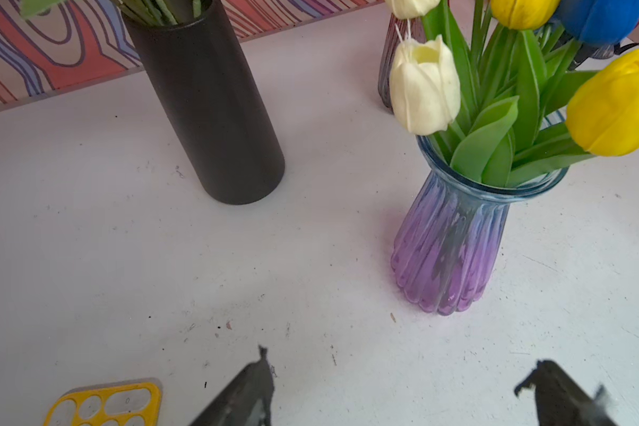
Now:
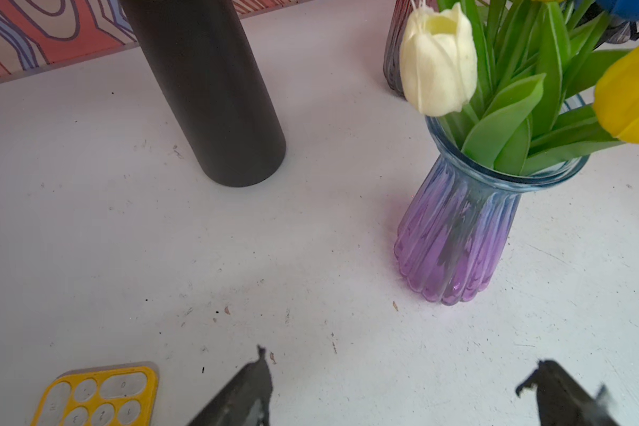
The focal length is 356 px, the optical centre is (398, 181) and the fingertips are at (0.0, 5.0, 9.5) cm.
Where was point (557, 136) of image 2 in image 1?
[538, 150]
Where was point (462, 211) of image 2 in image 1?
[453, 222]
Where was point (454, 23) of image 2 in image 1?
[437, 53]
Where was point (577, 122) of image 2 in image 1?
[555, 138]
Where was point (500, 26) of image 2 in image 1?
[483, 50]
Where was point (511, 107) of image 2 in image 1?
[491, 125]
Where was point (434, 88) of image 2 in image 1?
[421, 110]
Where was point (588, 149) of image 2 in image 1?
[566, 162]
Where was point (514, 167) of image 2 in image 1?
[500, 179]
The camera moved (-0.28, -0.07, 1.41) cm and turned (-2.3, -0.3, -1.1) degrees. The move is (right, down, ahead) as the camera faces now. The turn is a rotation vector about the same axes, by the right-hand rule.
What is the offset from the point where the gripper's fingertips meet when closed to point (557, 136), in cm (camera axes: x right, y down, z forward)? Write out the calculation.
Match in image 1: (538, 150)
Lens distortion: small
Corrected for the turn = (538, 150) rotated by (2.3, 0.3, 1.1) degrees = (541, 138)
Parallax in x = 541 - 557 = -16 px
Pixels from centre = 541 - 398 = 143 px
Depth = (focal length * move right - pixels from centre * move ahead) / parallax = (356 * (-0.28) - 143 * 1.41) / (-16) = (-99.68 - 201.63) / (-16) = -301.31 / (-16) = 18.8 cm
Right of the camera ≈ 8.4 cm
Down from the camera ≈ -2.2 cm
From the fingertips = (right, down, depth) - fingertips = (8.4, -2.2, 18.8) - (0.0, 5.0, 9.5) = (8.4, -7.2, 9.3) cm
Is that point where the fingertips would close? no
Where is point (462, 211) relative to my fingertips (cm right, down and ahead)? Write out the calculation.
Match in image 1: (453, 222)
Lens distortion: small
Corrected for the turn = (453, 222) rotated by (2.3, 0.3, 1.1) degrees = (454, 209)
Parallax in x = 454 - 462 = -8 px, too small to triangulate
Depth by eye ≈ 25.1 cm
Right of the camera ≈ 4.5 cm
Down from the camera ≈ 1.9 cm
From the fingertips = (right, down, depth) - fingertips = (4.5, 1.9, 25.1) - (0.0, 5.0, 9.5) = (4.5, -3.1, 15.6) cm
Is that point where the fingertips would close? no
